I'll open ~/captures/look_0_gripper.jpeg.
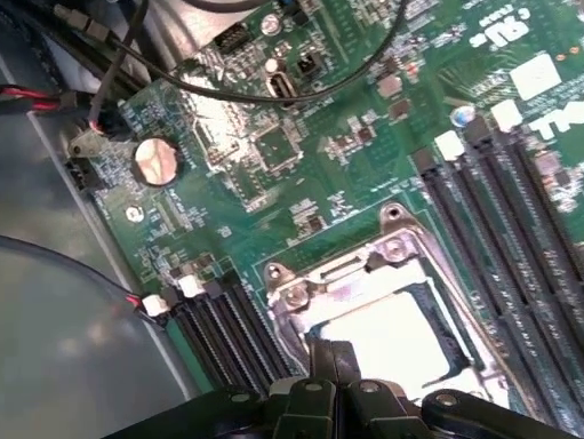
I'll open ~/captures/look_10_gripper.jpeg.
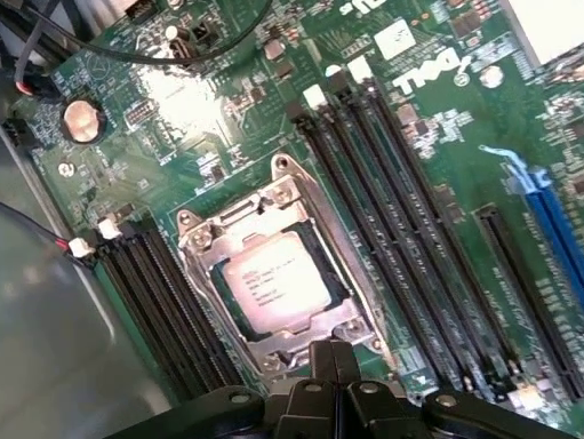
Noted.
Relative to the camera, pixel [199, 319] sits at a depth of 22.7 cm.
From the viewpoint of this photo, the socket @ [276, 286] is 20.9 cm away.
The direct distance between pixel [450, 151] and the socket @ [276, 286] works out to 9.7 cm.
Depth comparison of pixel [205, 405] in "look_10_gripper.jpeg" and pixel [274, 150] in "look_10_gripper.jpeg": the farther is pixel [274, 150] in "look_10_gripper.jpeg".
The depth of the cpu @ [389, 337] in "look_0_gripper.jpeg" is 18.1 cm.
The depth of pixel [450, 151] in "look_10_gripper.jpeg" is 18.9 cm.
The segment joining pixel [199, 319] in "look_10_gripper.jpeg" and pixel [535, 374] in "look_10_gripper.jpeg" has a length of 15.8 cm.
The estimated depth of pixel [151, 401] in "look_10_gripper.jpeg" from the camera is 23.9 cm.
